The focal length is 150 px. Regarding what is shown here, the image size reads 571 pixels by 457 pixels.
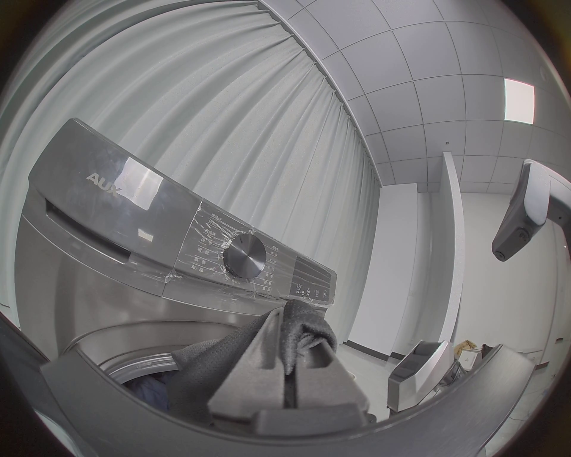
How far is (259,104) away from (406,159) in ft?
8.057

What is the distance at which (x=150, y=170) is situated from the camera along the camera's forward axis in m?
0.131

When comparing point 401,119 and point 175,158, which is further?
point 401,119

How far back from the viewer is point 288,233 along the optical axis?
97.2 cm

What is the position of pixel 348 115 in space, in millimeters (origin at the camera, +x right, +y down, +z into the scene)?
(875, -1533, 1742)

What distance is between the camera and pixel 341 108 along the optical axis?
1.611 m

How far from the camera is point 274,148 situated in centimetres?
88.5

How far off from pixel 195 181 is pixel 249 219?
313 millimetres

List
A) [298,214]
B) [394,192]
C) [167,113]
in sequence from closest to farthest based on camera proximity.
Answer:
[167,113] → [298,214] → [394,192]

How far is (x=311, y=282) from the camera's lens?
31.2 centimetres

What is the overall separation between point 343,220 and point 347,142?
0.985 m

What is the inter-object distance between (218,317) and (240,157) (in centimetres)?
74.4

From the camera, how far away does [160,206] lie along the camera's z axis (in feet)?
0.448

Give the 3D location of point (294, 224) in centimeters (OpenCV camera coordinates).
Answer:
(6.0, -1.8, 101.2)

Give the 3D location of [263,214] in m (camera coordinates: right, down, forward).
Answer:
(-0.119, -0.069, 0.839)

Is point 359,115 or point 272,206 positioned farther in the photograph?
point 359,115

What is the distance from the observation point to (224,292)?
0.186 m

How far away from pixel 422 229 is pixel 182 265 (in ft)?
10.310

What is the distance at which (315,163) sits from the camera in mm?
1180

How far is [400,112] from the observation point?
1.383m

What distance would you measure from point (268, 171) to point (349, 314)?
2.008 metres

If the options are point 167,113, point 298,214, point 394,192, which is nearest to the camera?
point 167,113

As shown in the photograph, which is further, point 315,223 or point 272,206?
point 315,223
